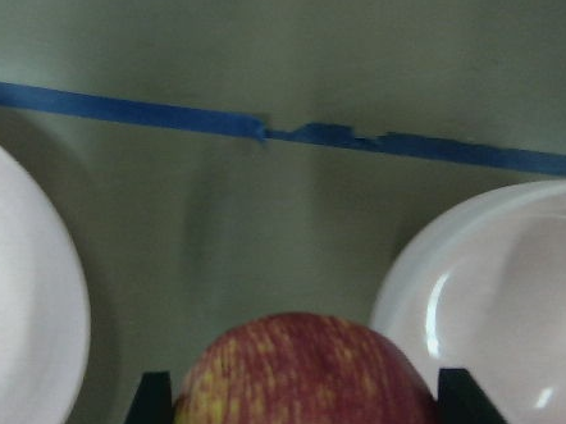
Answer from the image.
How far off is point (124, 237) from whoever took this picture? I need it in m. 0.27 meters
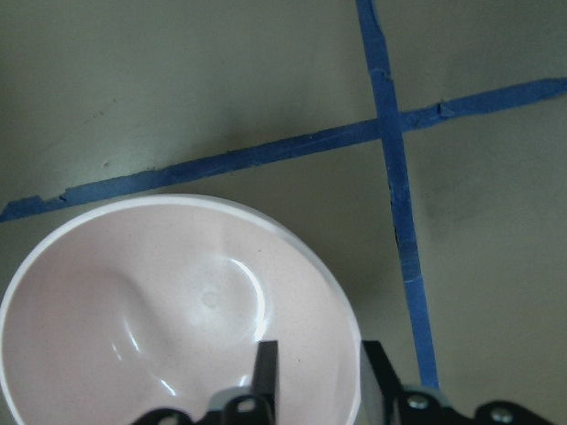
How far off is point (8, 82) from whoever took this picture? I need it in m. 0.21 meters
